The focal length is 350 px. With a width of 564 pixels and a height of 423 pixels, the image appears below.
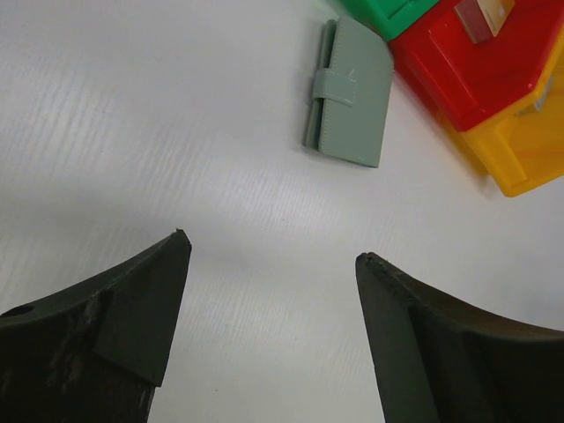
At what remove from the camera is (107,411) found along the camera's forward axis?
8.5cm

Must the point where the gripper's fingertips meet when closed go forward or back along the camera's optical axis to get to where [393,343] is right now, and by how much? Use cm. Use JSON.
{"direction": "back", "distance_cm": 4.8}

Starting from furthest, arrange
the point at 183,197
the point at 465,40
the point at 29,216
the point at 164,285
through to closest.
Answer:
the point at 465,40, the point at 183,197, the point at 29,216, the point at 164,285

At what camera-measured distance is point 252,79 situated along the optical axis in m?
0.25

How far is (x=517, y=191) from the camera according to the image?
384 mm

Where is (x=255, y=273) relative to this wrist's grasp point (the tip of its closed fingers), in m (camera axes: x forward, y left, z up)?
(0.120, 0.016, -0.026)

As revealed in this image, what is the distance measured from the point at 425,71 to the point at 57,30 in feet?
0.89

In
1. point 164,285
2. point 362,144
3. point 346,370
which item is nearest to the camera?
point 164,285

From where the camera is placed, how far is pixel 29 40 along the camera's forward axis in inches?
7.31

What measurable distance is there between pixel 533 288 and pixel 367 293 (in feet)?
1.66

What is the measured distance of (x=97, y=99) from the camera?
204 millimetres

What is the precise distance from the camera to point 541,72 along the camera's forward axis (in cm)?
30.3

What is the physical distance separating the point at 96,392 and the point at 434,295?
0.09m

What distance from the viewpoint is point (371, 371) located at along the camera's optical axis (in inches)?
13.67

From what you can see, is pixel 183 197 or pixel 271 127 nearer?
pixel 183 197

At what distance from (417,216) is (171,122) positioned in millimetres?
257

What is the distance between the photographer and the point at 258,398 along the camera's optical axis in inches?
11.14

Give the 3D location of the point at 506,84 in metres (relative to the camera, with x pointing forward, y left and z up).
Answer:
(0.314, -0.205, 0.121)

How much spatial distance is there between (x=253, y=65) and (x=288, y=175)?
0.09 metres

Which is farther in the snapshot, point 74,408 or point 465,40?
point 465,40

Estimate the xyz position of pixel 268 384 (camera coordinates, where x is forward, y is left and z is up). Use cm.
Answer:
(28.7, 1.3, -14.1)

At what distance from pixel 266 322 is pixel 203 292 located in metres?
0.06

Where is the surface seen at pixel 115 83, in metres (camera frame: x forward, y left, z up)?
(0.208, 0.103, 0.081)

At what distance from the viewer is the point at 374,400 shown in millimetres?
354

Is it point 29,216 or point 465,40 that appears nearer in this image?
point 29,216

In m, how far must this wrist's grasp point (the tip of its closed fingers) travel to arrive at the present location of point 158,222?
0.11

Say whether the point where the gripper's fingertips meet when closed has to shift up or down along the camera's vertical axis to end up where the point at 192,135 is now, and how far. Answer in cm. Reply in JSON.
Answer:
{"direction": "up", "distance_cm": 7.4}
